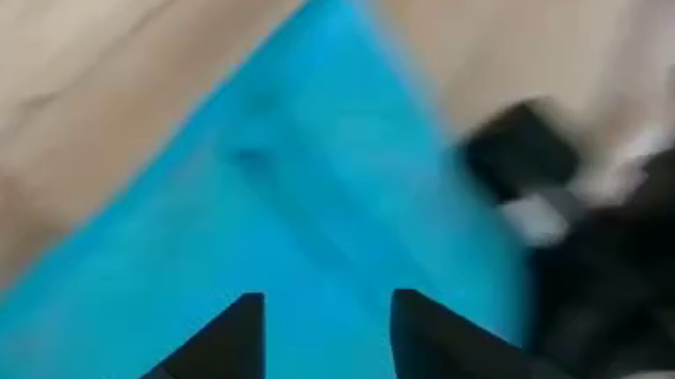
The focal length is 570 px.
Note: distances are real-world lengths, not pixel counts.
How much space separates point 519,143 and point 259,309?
170 millimetres

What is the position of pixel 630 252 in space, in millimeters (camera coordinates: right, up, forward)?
(117, -26, 244)

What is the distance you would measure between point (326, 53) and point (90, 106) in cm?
10.5

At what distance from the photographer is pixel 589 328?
24.5cm

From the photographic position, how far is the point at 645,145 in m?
0.401

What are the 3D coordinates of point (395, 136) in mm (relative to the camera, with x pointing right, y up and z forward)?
(24, 23, 256)

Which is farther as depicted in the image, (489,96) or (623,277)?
(489,96)

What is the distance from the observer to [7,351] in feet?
0.476

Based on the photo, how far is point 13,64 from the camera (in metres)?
0.168

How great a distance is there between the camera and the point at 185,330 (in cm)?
17.7

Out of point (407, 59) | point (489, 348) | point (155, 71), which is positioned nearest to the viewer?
point (489, 348)

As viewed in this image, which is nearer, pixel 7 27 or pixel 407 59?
pixel 7 27

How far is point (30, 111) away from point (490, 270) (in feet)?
0.665

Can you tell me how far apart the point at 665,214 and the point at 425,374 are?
19.1 centimetres

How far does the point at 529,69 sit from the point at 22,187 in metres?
0.279

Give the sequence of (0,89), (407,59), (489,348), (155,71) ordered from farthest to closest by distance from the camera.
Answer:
1. (407,59)
2. (155,71)
3. (0,89)
4. (489,348)

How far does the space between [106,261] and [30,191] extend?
3.1cm

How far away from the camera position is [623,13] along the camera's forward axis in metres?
0.435

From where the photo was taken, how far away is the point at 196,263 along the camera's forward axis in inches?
7.30

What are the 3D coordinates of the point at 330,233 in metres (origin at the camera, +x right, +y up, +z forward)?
(-0.003, -0.017, 0.221)

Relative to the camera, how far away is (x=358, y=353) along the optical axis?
213mm

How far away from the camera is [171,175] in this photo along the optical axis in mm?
189
